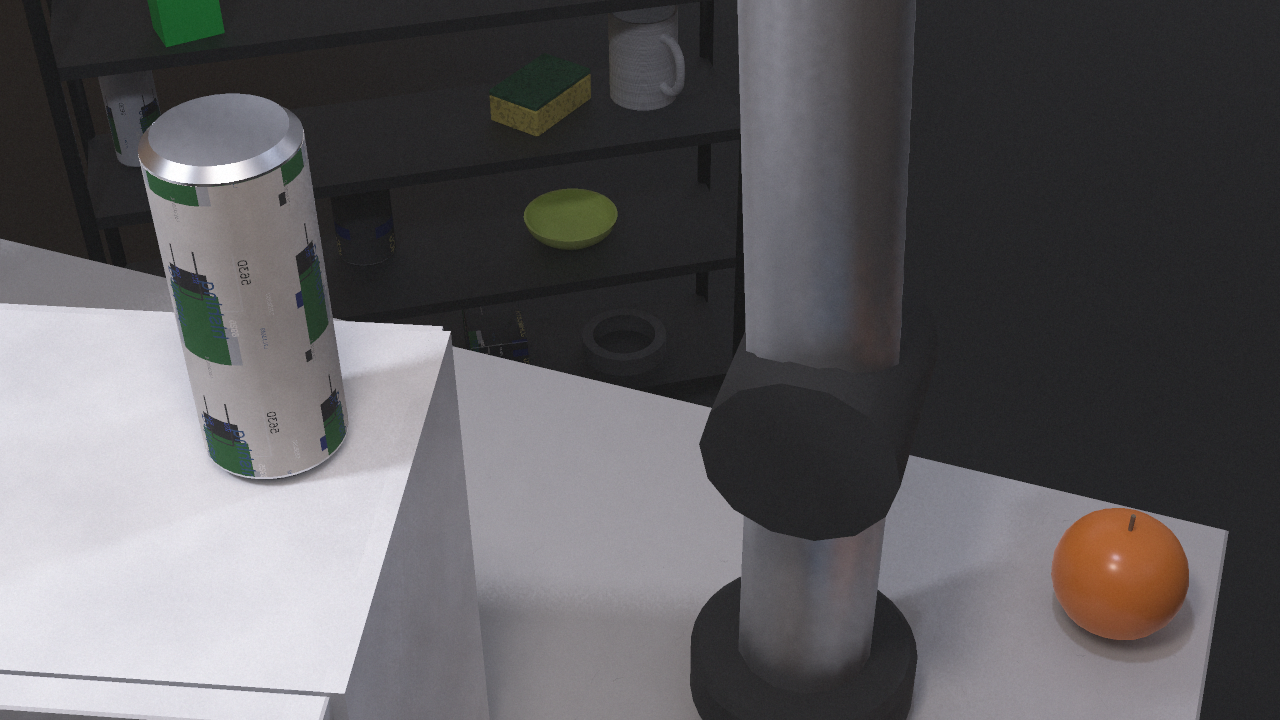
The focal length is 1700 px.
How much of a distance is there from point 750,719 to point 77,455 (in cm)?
36.2

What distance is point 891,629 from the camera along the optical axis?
2.872ft

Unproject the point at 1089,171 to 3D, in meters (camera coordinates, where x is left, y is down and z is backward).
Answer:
(-0.638, -0.267, -2.410)

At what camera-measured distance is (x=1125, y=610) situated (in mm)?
877

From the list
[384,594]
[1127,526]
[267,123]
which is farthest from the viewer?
[1127,526]

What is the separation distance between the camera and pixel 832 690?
0.845 meters

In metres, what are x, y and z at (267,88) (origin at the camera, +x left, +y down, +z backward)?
(0.573, -0.417, -2.611)

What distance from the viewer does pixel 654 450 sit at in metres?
1.036

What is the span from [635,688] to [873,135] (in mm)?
366

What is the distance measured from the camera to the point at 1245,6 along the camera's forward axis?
2.792 metres

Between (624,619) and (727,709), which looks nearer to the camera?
(727,709)

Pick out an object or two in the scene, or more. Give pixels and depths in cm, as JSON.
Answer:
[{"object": "can", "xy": [247, 282], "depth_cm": 55.7}]

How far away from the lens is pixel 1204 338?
211.3 centimetres

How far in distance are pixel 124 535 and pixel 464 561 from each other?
18.2 cm

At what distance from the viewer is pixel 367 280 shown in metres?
1.911

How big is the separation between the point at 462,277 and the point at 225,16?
15.74 inches

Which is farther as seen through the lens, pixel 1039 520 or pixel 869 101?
pixel 1039 520

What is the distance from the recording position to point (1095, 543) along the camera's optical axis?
88.6cm
